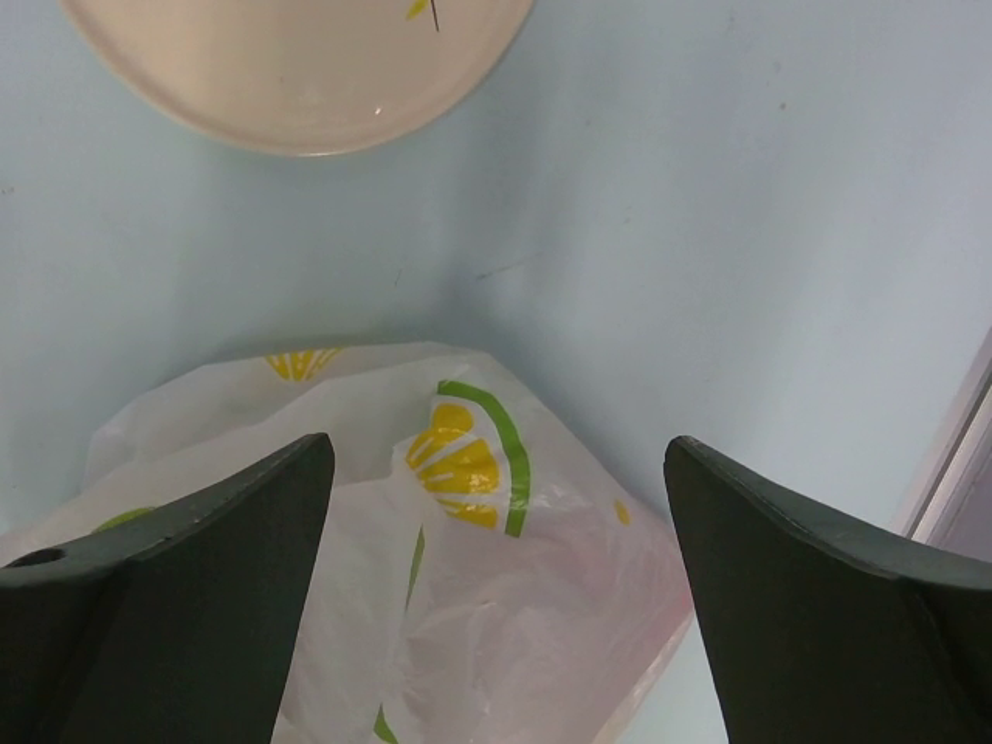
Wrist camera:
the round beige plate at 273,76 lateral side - left
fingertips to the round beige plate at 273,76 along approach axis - 7 inches
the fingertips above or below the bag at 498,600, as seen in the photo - above
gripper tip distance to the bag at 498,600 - 3 inches
